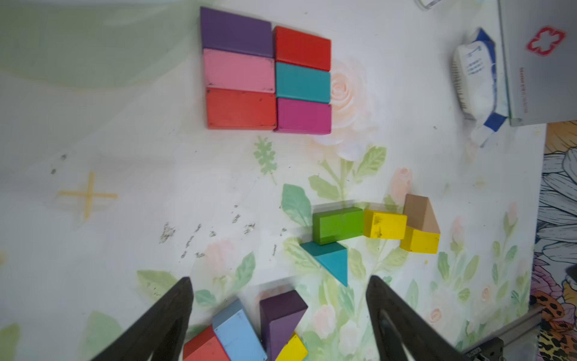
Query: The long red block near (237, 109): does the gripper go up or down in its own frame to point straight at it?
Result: up
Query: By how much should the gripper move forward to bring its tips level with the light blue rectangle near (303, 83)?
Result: approximately 150 mm
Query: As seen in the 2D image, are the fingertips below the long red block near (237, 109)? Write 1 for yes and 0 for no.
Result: 1
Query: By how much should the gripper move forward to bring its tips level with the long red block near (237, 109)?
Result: approximately 117 mm
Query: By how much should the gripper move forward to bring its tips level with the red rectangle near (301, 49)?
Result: approximately 162 mm
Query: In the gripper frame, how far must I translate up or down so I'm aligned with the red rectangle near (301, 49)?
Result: 101 mm up
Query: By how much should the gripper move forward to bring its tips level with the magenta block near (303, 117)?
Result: approximately 138 mm
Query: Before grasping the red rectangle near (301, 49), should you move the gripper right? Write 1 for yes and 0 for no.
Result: 1
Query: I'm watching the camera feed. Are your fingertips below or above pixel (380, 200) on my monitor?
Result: below
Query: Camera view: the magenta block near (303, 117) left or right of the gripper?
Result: right
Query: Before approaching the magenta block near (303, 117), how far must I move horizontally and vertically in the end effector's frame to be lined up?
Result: 21 mm right and 46 mm up
